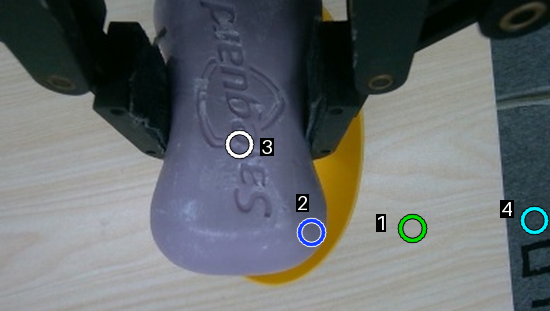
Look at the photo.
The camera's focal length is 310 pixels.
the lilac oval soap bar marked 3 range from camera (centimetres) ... 8.0
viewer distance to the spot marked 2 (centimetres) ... 8.2
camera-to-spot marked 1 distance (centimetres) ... 18.8
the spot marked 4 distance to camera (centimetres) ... 94.4
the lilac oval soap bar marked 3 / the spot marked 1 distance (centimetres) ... 14.9
